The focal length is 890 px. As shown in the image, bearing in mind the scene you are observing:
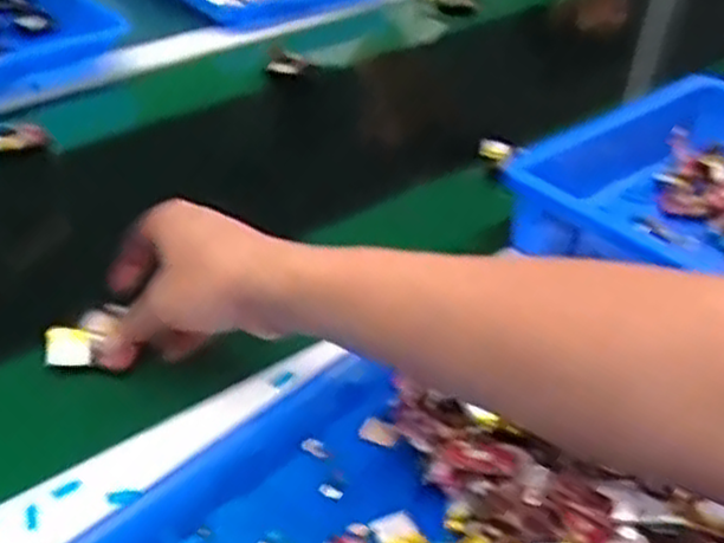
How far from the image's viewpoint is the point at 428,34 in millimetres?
1000

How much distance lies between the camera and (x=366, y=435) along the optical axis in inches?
18.33

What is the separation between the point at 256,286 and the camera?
0.41 metres

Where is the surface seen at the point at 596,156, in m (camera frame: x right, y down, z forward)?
(0.174, -0.086, 0.682)

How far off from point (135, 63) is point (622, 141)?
43.4 cm

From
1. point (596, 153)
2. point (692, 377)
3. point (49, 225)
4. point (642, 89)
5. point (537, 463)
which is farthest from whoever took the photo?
point (642, 89)

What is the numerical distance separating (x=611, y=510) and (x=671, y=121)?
375 millimetres

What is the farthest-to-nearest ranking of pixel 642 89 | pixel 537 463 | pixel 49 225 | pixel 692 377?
pixel 642 89
pixel 49 225
pixel 537 463
pixel 692 377

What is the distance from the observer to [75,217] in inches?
35.26

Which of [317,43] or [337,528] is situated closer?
[337,528]

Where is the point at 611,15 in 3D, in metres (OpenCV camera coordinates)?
(0.457, -0.474, 1.693)

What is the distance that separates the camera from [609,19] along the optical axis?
171.2cm

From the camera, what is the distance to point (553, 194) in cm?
55.5

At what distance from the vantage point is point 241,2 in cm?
91.0

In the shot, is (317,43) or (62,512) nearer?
(62,512)

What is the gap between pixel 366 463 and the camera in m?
0.45

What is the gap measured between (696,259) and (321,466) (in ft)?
1.00

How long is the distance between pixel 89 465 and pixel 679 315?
0.28 metres

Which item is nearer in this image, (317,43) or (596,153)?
(596,153)

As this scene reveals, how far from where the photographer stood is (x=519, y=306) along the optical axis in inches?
14.39

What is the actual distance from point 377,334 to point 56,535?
17.6 cm

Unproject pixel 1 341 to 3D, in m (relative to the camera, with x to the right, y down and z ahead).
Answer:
(-0.509, 0.099, 1.214)

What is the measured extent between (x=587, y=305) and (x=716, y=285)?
0.150 feet
